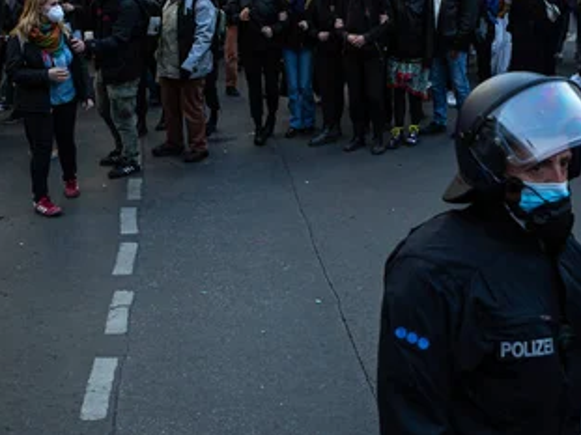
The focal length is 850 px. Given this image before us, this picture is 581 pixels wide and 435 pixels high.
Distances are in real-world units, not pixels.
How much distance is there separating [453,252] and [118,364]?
3201mm

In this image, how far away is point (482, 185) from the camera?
2115 millimetres

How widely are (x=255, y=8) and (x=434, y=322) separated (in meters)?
7.38

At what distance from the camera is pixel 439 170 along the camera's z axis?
328 inches

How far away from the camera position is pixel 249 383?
4.65 meters

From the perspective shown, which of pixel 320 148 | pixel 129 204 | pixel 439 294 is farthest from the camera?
pixel 320 148

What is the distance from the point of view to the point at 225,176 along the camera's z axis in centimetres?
836

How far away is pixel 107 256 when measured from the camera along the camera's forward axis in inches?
254

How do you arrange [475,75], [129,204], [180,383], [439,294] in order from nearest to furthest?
[439,294], [180,383], [129,204], [475,75]

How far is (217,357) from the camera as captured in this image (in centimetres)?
493

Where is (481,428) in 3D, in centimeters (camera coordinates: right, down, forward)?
(47, 52, 213)

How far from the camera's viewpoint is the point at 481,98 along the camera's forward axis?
2174 mm

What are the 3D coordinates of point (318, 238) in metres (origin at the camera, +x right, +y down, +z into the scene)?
(0.22, 0.16, 6.71)

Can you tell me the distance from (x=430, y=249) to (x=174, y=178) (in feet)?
21.2

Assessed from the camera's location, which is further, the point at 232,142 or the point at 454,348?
the point at 232,142

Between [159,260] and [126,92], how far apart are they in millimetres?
2323

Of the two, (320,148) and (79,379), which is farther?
(320,148)

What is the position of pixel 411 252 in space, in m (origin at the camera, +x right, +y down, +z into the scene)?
(0.30, 0.09, 2.12)

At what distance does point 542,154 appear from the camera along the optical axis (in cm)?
211

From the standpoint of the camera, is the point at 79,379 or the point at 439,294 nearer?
the point at 439,294

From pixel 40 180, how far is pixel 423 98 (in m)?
4.18

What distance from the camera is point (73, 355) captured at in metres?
5.00

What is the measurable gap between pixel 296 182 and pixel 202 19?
1.81 m
